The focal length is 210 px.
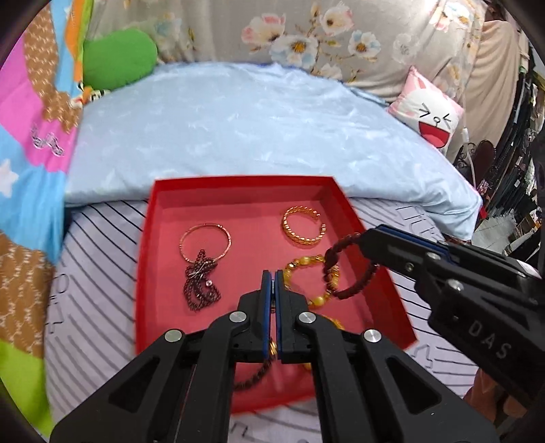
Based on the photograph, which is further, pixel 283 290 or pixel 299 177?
pixel 299 177

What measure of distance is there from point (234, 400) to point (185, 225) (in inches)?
7.91

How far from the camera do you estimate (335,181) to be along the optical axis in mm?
277

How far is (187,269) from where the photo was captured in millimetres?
202

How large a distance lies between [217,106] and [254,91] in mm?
192

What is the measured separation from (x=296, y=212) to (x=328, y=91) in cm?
69.0

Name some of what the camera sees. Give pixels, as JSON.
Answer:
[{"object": "thin gold bangle", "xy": [205, 243]}, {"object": "dark bead chain", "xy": [201, 286]}, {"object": "dark red bead bracelet", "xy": [347, 266]}, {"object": "gold chain-look bangle", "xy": [302, 227]}]

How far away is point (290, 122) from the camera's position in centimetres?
41.2

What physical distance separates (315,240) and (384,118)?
0.75 m

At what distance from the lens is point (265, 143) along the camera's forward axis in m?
0.34

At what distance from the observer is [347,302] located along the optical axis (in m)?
0.21

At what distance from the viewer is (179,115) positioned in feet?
1.17

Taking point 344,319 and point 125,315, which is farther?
point 344,319

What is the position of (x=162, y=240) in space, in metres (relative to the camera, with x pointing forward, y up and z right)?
(0.221, -0.022, -0.129)

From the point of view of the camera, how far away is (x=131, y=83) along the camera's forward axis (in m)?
0.51

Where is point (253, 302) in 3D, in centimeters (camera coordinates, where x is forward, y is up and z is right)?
(9.3, -3.8, -0.9)

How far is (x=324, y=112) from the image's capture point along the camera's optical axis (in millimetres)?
519

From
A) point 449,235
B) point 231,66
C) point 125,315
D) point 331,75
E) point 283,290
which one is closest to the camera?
point 283,290
